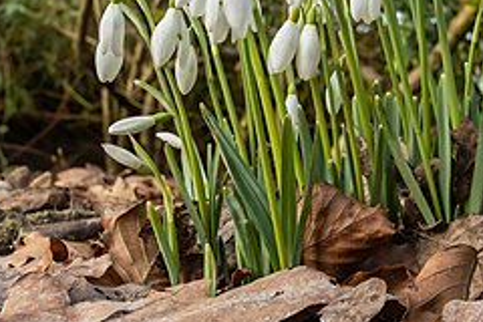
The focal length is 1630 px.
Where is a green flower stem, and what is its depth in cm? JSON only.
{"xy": [437, 5], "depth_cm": 58.0}
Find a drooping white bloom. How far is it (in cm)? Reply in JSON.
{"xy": [109, 43], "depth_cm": 56.2}
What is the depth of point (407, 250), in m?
0.566
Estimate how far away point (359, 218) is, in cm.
55.8
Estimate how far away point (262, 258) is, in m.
0.566
